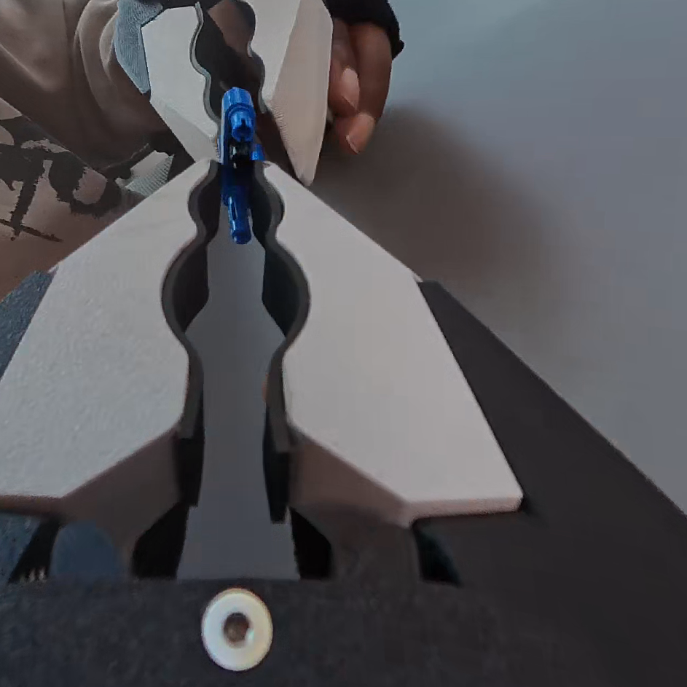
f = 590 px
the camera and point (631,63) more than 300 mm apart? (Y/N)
N
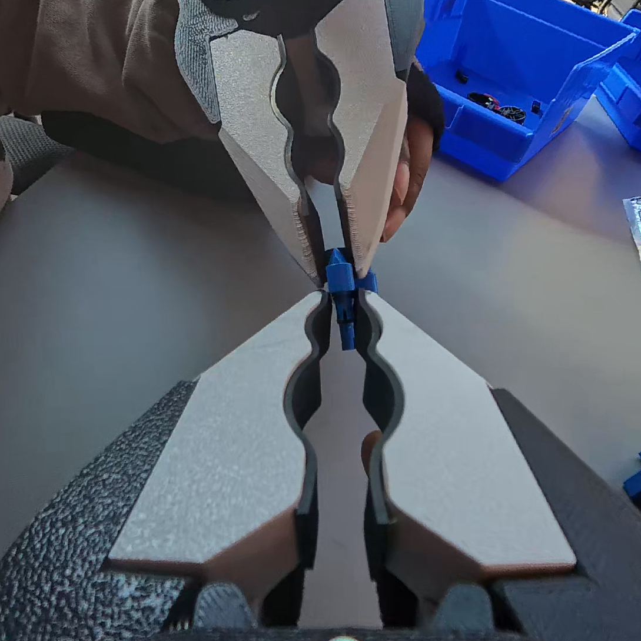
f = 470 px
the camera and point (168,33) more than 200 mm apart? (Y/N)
Y
